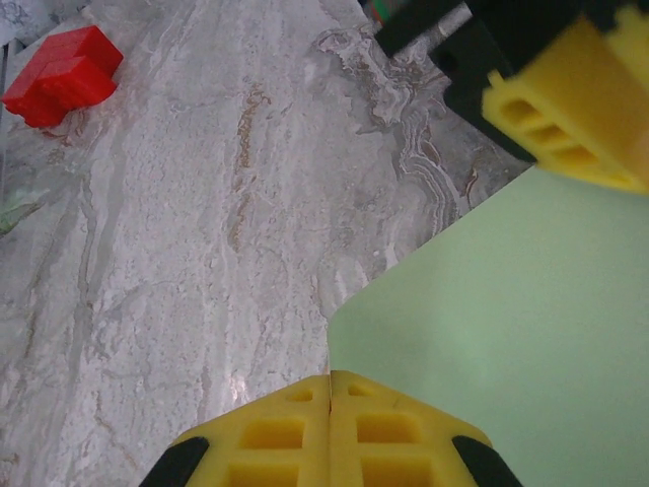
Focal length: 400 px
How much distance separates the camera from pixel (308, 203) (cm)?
I'd say 20.2 centimetres.

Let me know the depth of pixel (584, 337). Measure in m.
About 0.130 metres from the camera.

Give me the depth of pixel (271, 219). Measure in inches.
Looks like 8.1 inches.

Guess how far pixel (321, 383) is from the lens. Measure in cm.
Roughly 8.5 centimetres from the viewpoint.

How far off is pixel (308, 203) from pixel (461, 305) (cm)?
approx 9.1 centimetres

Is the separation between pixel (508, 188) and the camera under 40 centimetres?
Yes.

